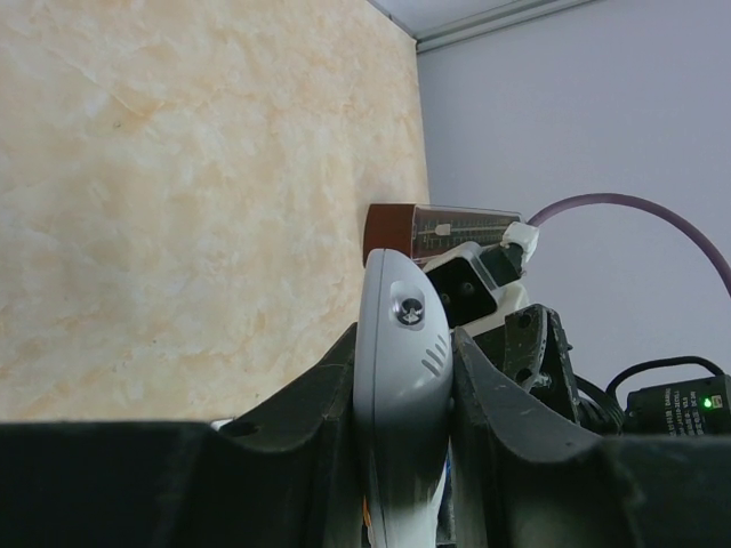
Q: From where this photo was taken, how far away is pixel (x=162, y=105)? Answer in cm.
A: 40.6 centimetres
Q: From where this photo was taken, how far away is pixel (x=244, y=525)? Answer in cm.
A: 4.7 centimetres
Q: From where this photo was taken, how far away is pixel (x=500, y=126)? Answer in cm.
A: 83.5 centimetres
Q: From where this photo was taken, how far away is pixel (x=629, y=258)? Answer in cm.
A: 74.4 centimetres
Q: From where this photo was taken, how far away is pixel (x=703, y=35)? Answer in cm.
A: 67.2 centimetres
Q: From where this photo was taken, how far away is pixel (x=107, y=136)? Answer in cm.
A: 36.6 centimetres
